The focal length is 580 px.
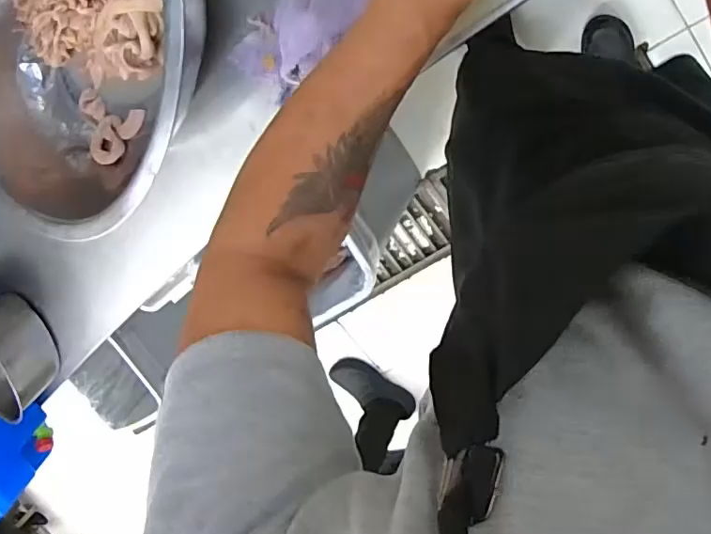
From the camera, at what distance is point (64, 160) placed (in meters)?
0.615

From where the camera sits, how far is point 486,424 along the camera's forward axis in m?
0.205

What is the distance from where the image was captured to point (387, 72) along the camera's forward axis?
1.141 feet

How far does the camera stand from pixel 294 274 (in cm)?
37.7

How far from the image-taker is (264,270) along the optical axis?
35.7 centimetres

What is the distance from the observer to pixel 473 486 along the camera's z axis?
18.6 cm

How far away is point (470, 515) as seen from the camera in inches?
7.07

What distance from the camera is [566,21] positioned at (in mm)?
1138

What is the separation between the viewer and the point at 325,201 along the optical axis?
36.2 centimetres
